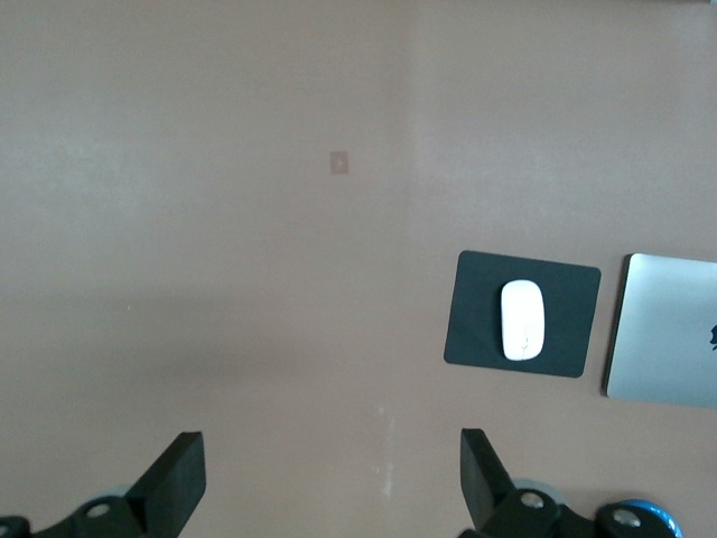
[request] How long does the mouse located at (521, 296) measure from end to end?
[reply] 11.2 cm.
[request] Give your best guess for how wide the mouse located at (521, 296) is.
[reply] 5.9 cm.
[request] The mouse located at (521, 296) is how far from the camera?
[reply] 59.2 cm.
